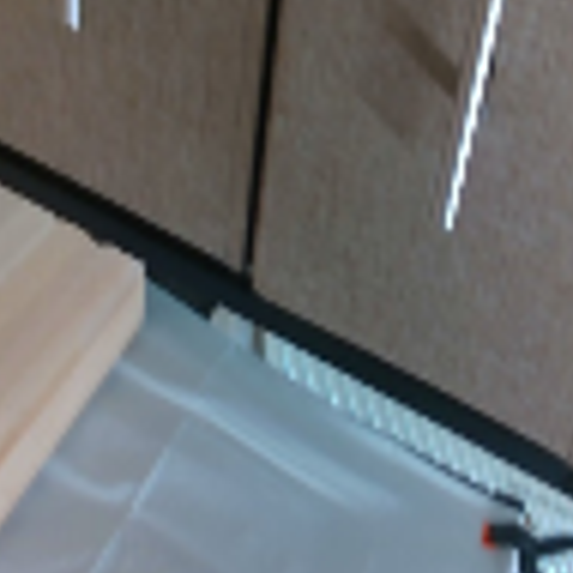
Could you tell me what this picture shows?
It shows brown wood-grain cabinet fronts with slim shiny handles above a grey surface, with a pale wooden piece on the left and a black object with a red tip at the lower right.

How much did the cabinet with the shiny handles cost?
The photo can't tell me what the cabinet cost.

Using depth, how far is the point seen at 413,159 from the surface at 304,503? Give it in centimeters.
It's about 55.6 centimeters.

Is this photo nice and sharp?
No, it's rather blurry.

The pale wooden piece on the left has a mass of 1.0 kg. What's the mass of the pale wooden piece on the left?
Its mass is 1.0 kg.

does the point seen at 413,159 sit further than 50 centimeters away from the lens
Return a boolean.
false

